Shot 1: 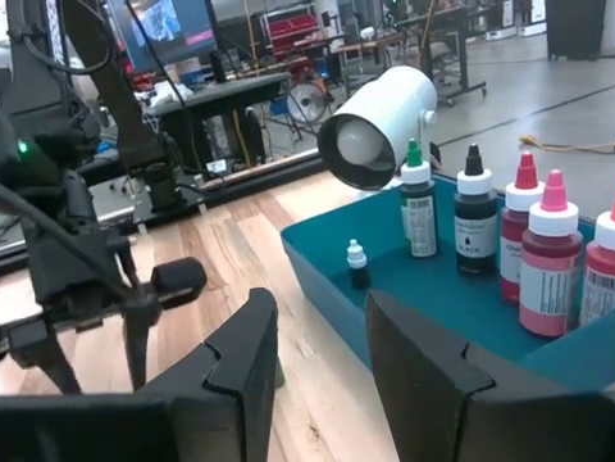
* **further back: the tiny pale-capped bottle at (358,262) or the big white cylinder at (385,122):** The big white cylinder.
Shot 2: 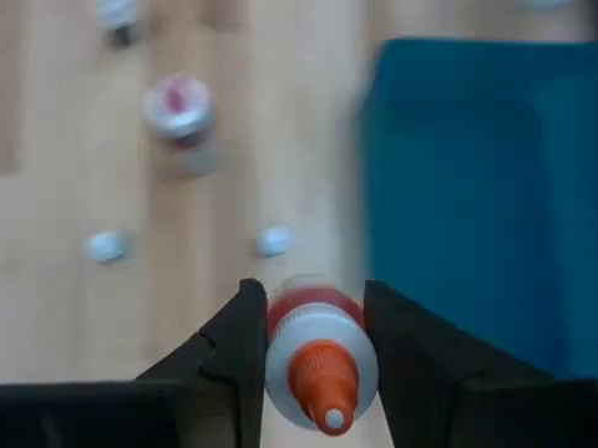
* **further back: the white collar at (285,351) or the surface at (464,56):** The surface at (464,56).
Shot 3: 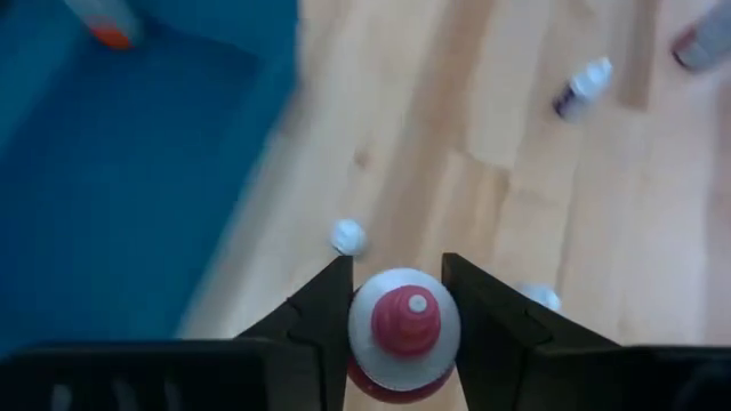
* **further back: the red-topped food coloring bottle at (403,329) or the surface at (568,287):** The surface at (568,287).
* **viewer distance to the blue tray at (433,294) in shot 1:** 38.9 centimeters.
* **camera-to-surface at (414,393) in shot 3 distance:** 8.7 centimeters.
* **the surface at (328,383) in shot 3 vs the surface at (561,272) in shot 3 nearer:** The surface at (328,383) in shot 3.
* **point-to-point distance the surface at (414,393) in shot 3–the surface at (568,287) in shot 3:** 19.0 centimeters.
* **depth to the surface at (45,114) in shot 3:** 25.8 centimeters.
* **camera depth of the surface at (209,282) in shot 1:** 49.1 centimeters.
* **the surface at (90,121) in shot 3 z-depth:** 25.8 centimeters.
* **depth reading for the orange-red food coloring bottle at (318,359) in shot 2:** 8.4 centimeters.
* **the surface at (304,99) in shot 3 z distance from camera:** 27.1 centimeters.
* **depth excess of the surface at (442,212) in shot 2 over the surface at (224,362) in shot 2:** 28.5 centimeters.
